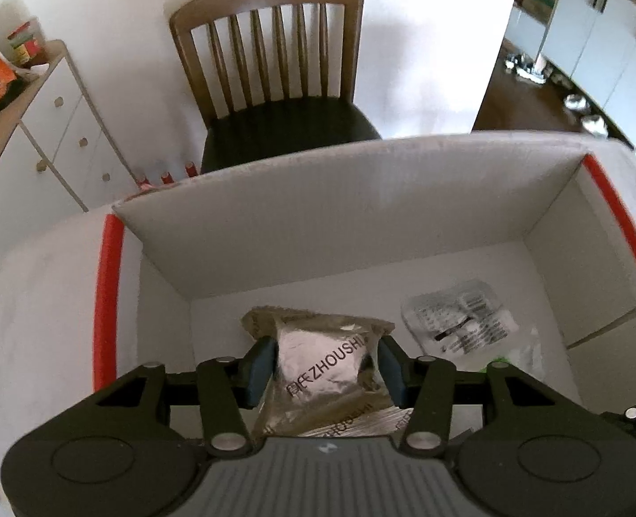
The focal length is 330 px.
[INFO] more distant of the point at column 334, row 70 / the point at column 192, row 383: The point at column 334, row 70
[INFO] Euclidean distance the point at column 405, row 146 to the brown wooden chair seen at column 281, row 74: 793 millimetres
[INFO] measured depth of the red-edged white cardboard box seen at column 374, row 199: 167 millimetres
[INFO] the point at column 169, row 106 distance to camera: 807 millimetres
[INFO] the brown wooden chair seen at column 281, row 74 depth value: 790 millimetres
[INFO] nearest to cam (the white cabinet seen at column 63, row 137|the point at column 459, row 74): The white cabinet seen at column 63, row 137
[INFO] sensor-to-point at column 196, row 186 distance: 136 millimetres
